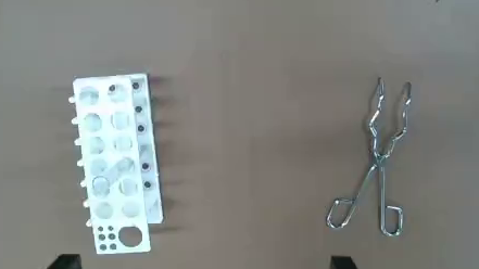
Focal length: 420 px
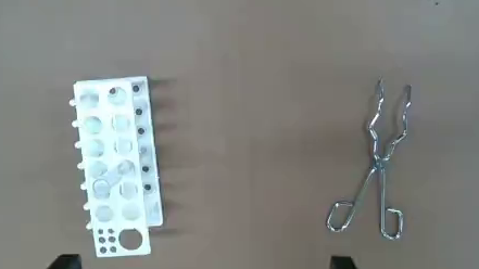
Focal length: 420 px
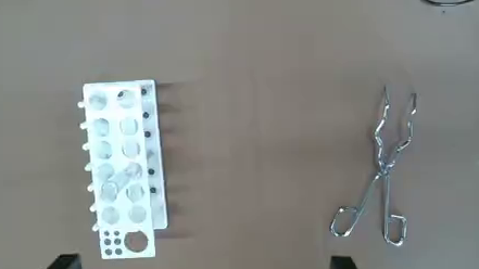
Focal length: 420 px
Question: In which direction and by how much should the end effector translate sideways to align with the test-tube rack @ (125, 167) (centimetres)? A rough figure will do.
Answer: left by 13

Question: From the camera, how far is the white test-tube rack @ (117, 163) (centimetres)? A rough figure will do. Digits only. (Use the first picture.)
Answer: 52

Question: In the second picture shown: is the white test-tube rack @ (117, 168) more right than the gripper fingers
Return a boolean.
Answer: False

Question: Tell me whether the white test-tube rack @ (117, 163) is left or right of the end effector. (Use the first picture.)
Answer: left

